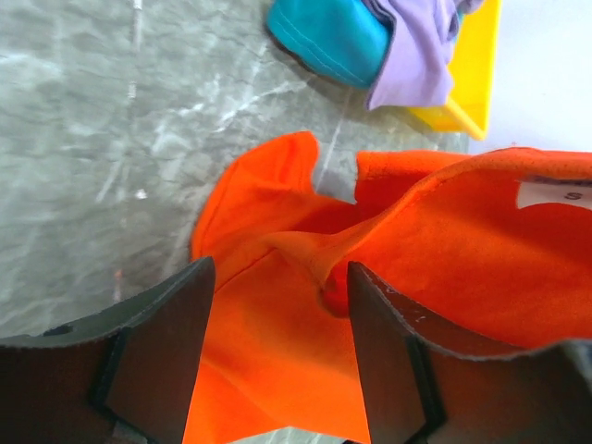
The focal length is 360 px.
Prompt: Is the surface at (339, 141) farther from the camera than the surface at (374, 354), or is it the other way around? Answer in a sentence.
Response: Checking the surface at (339, 141) against the surface at (374, 354), the farther from the camera turns out to be the surface at (339, 141).

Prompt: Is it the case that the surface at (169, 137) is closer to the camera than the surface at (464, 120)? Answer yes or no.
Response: yes

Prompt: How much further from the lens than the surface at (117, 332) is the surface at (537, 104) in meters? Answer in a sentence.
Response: Compared with the surface at (117, 332), the surface at (537, 104) is farther from the lens by 0.525 m.

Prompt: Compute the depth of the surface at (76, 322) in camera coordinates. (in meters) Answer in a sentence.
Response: The surface at (76, 322) has a depth from the camera of 0.080 m.

